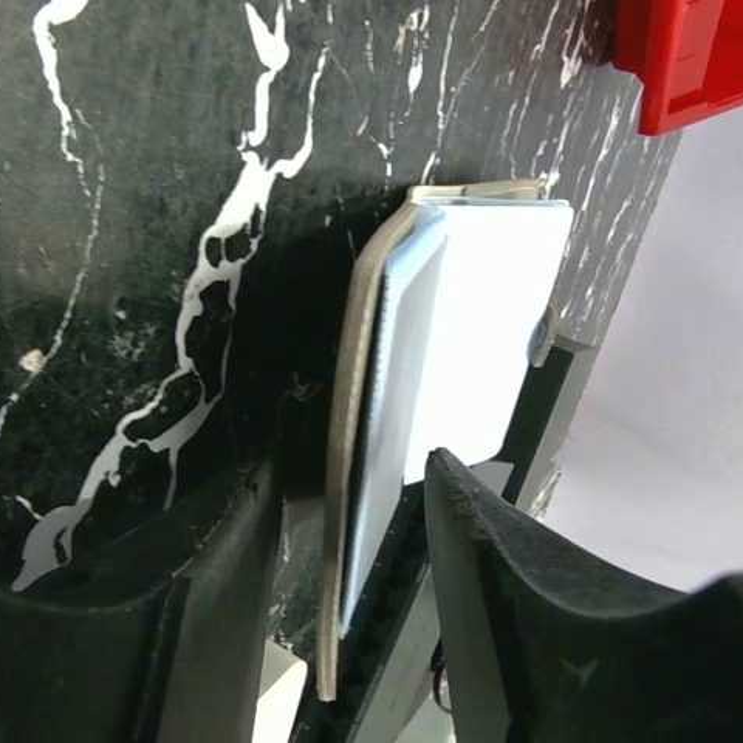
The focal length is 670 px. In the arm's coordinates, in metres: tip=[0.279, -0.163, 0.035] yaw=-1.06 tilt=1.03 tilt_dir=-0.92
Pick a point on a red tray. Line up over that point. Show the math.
Red tray: pixel (717, 53)
Where the gripper would land: (350, 457)
Error right in the picture ≈ 0.271 m
Error up in the picture ≈ 0.019 m
Picture right, in the arm's axes = (cos(yaw), sin(yaw)) = (cos(-1.06), sin(-1.06)) = (0.489, -0.872)
Picture up, in the arm's axes = (-sin(yaw), cos(yaw)) = (0.872, 0.489)
Move = error right × picture right + error up × picture up = 0.271 × (0.489, -0.872) + 0.019 × (0.872, 0.489) = (0.149, -0.227) m
New position = tip + move = (0.279, -0.163) + (0.149, -0.227) = (0.428, -0.390) m
Distance to move = √(0.149² + (-0.227)²) = 0.272 m
Already lined up (within 0.02 m)? 0.272 ≥ 0.02, so no
